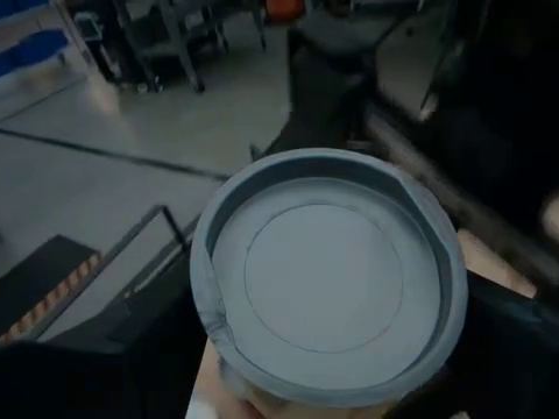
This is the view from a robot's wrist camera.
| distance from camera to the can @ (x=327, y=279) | 0.10 meters. |
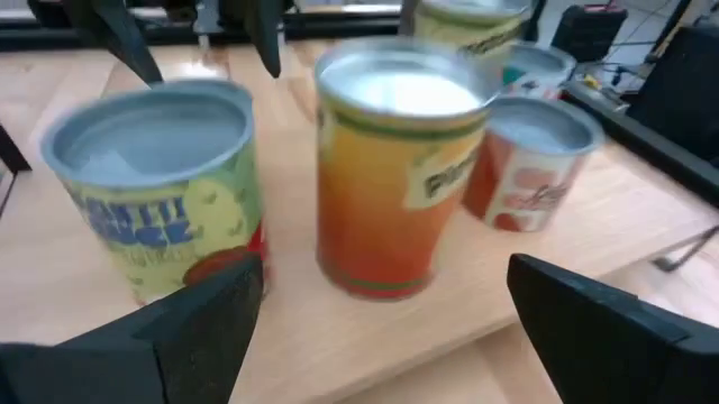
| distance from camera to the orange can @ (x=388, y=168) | 0.12 meters. |
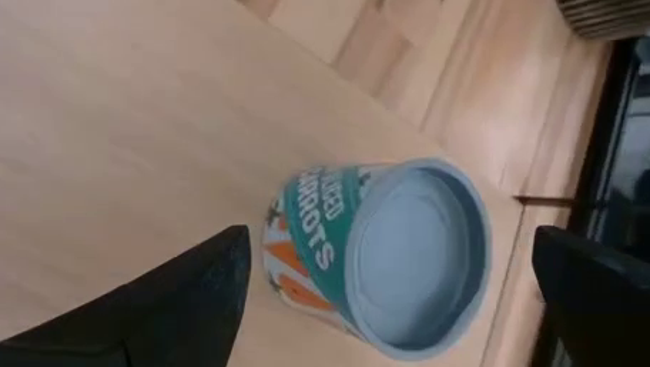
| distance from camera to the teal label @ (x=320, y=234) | 0.15 meters. |
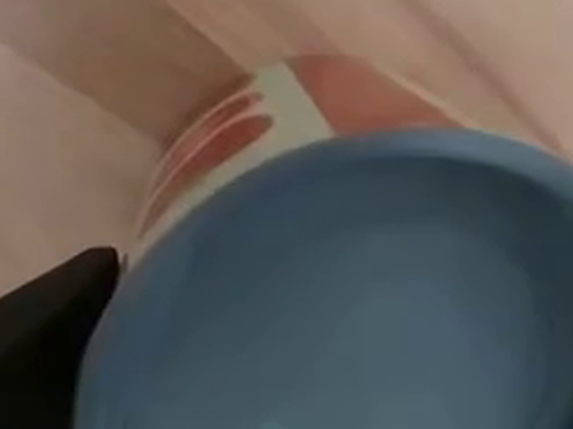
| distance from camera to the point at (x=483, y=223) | 0.08 meters. |
